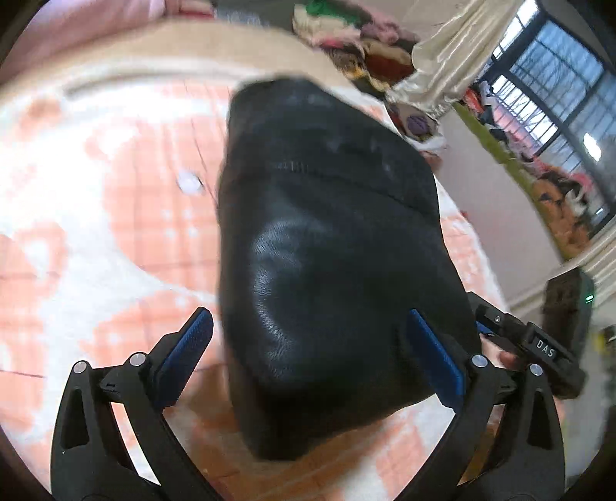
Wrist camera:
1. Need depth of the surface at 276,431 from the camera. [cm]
around 7.7 centimeters
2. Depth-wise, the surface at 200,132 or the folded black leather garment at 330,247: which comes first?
the folded black leather garment at 330,247
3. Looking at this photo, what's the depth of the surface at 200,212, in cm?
around 19.0 centimeters
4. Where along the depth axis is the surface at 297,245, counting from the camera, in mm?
around 107 millimeters
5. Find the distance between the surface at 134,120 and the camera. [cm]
around 20.4 centimeters
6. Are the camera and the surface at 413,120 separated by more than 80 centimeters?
yes
